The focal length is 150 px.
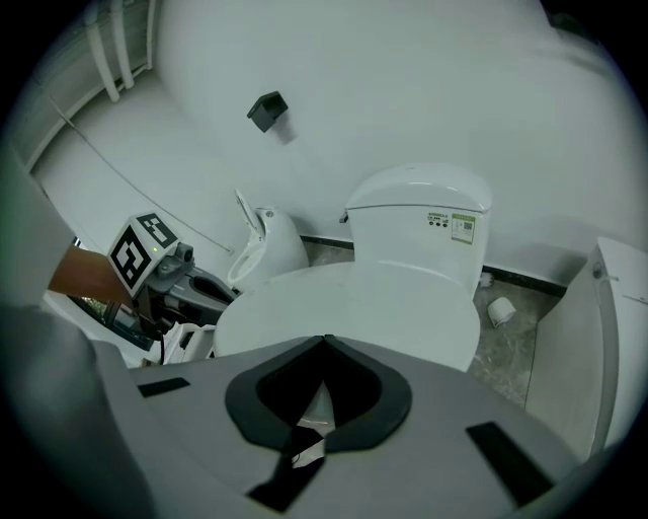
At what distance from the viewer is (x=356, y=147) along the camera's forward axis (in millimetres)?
542

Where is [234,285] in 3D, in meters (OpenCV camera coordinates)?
(-0.641, 0.161, 0.989)

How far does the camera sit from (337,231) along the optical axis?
1.14 meters

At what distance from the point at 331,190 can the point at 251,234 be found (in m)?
0.76

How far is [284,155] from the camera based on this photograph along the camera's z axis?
0.79m

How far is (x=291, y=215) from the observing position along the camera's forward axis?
4.374 feet

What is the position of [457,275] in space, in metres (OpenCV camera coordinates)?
(0.341, 0.032, 0.323)

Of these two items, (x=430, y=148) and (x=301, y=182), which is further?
(x=301, y=182)

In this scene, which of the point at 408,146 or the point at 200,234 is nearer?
the point at 408,146

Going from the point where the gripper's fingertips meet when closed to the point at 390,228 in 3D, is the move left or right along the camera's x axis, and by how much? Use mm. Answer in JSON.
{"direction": "right", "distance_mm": 186}

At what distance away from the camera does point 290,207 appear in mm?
1236

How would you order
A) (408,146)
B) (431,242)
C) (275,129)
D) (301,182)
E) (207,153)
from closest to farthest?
(431,242), (408,146), (275,129), (301,182), (207,153)

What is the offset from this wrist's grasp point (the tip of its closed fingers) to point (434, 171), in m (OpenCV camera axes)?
(0.257, -0.260, 0.168)

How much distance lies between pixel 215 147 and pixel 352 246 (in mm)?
1567

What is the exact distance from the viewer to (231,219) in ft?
4.77

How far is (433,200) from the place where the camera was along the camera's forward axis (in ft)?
0.90

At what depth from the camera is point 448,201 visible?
251 millimetres

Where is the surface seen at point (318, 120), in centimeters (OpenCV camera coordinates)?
(-2.7, -60.7, 51.4)

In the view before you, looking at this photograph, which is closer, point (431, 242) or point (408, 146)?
point (431, 242)

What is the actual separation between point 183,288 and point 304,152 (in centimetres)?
83.1

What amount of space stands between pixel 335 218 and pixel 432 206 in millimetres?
779

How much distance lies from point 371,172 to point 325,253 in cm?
82.0

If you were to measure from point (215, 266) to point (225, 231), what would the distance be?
0.39 metres

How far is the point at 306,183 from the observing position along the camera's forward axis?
0.90 m

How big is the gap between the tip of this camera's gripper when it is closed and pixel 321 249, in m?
1.30

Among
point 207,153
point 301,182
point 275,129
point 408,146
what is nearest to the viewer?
point 408,146
